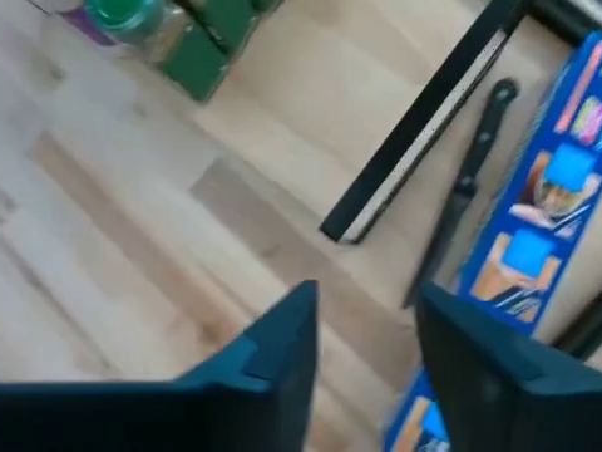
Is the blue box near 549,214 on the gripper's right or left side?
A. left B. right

B

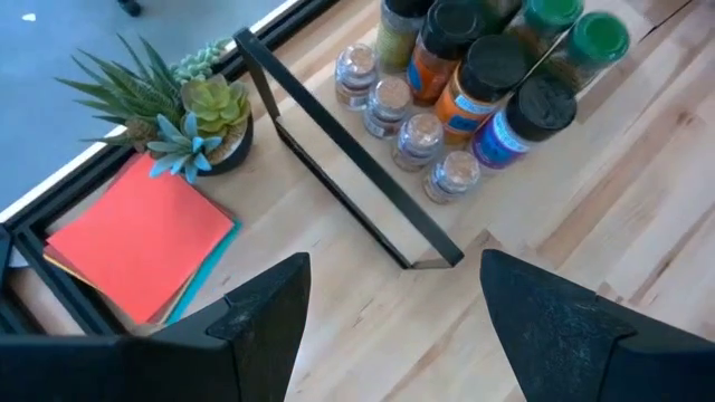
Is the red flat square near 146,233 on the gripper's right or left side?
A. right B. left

B

